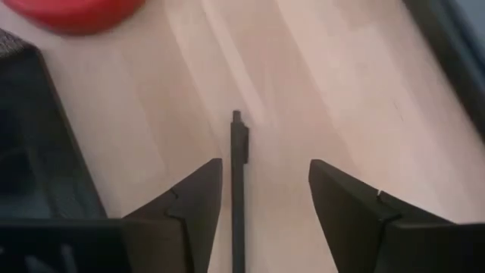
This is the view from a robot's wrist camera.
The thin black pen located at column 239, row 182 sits 88 millimeters from the gripper's fingertips.
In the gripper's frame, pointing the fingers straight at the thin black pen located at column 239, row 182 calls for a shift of 12 millimeters to the left and 47 millimeters down.
